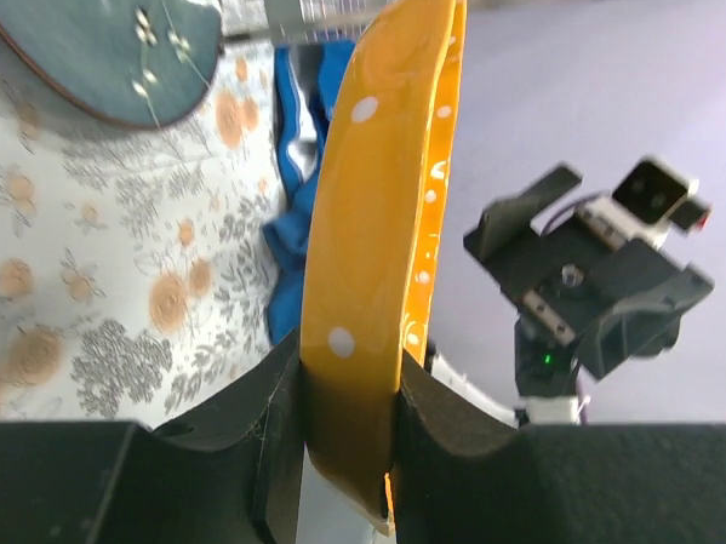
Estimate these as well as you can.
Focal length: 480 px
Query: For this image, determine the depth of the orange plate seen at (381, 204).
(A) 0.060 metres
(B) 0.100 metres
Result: (B) 0.100 metres
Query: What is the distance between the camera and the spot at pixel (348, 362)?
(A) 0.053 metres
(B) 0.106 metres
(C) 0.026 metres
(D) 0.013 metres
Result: (B) 0.106 metres
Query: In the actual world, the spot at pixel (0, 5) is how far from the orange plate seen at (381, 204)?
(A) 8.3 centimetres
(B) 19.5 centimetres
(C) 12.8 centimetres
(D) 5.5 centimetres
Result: (B) 19.5 centimetres
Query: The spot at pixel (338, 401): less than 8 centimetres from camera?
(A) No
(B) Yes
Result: (A) No
